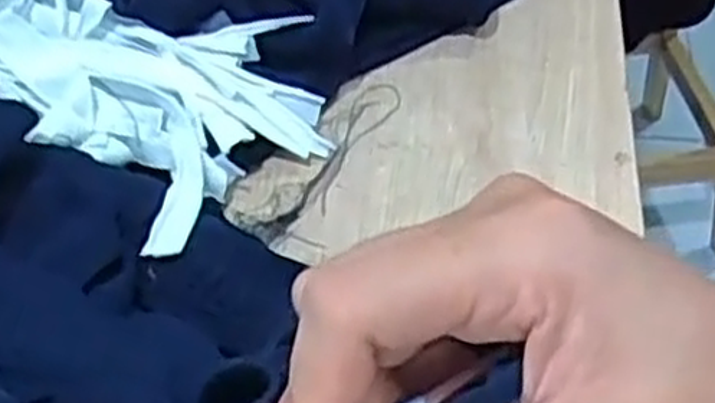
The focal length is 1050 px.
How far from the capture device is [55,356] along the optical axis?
366 mm

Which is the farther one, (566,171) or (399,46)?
(399,46)

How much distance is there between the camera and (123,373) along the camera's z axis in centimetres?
37.4

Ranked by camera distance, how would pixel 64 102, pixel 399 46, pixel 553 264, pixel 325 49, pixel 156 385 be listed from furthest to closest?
pixel 399 46
pixel 325 49
pixel 64 102
pixel 156 385
pixel 553 264

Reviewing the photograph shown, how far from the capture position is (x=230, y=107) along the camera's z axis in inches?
20.98

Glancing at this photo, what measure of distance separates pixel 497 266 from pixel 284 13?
0.367 metres

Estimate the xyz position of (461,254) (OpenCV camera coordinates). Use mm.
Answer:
(20, 10, 202)

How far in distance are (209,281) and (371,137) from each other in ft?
0.462

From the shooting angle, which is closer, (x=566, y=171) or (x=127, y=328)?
(x=127, y=328)

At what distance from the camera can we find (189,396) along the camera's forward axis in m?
0.385

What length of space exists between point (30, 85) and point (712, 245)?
1.196m

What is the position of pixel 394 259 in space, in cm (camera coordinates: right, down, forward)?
(0.7, 1.1, 19.9)

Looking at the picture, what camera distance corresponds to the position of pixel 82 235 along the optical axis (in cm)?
44.9

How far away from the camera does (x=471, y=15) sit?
0.608 metres

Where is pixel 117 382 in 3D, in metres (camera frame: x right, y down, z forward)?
(-0.085, 0.064, 0.370)

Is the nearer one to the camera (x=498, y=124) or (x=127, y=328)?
(x=127, y=328)

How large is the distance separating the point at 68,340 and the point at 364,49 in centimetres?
29.9

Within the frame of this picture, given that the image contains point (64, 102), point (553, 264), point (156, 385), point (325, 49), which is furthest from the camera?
point (325, 49)

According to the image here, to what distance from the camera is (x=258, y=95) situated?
0.540 meters

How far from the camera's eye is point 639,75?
1.628 m

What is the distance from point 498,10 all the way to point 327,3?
0.127 metres

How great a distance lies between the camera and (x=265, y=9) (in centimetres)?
54.8

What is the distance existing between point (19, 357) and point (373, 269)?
20.7 cm
